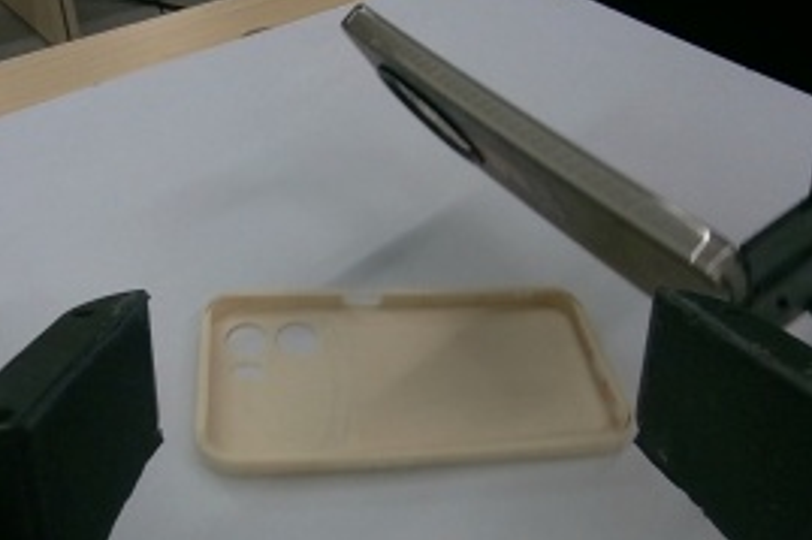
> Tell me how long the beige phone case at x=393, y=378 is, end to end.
My estimate is 16.9 cm.
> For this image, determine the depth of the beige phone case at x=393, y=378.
27.2 cm, roughly.
